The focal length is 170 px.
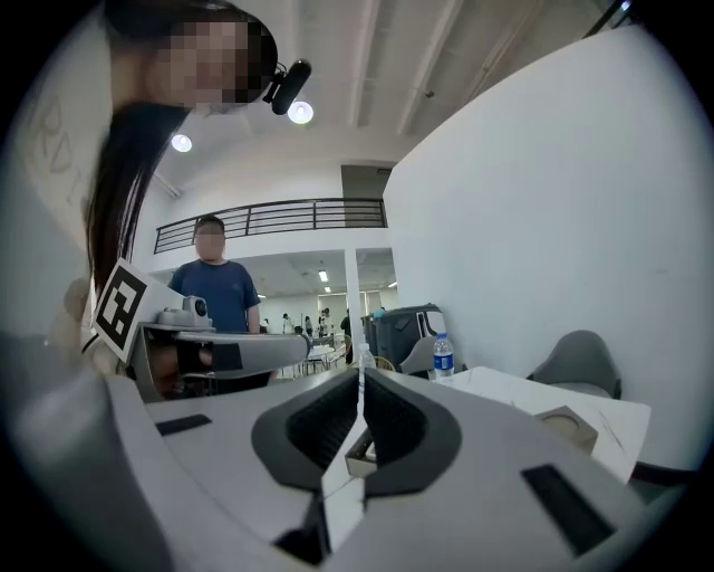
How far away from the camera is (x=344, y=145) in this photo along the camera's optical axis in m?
3.361

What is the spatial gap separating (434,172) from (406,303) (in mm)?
1847

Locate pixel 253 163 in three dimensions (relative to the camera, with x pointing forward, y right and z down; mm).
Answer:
(3084, -2550, -2913)

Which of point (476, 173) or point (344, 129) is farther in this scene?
point (344, 129)

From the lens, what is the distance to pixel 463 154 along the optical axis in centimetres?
114.0

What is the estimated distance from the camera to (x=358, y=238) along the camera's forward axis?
306.9 cm

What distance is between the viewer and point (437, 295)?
180.0 centimetres

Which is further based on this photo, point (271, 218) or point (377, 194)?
point (377, 194)

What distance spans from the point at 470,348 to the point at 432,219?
140.6 centimetres

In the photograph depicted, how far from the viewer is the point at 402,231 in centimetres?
257.3

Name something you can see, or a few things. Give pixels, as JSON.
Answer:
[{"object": "person", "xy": [216, 291]}]

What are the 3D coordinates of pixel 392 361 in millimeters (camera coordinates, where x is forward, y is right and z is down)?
(1402, 271, 659)

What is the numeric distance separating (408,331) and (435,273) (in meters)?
0.805

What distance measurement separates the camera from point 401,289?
9.132ft

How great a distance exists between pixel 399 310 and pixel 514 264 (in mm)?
991

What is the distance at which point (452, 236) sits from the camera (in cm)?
149.0

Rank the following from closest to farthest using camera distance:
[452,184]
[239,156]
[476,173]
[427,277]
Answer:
[476,173] < [452,184] < [427,277] < [239,156]

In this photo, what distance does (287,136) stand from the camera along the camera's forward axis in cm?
315.4
